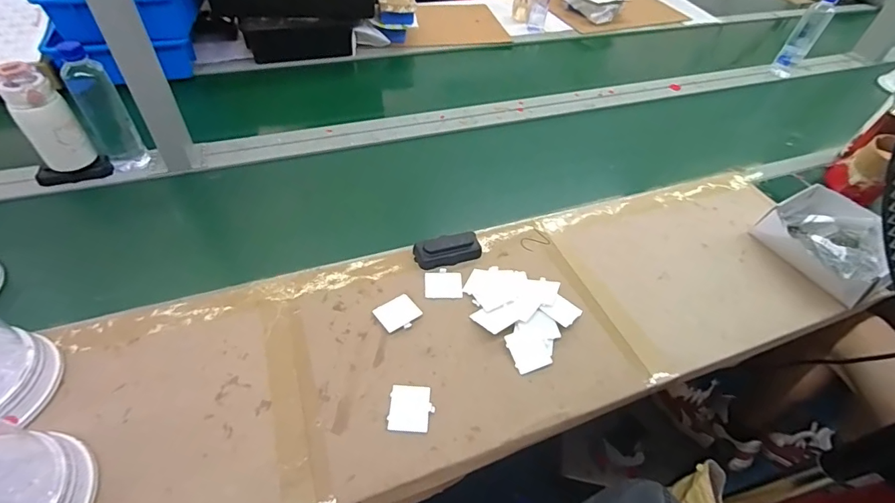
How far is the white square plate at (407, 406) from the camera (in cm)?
53.2
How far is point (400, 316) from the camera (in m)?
0.615
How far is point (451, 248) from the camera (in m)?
0.688
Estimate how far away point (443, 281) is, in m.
0.663
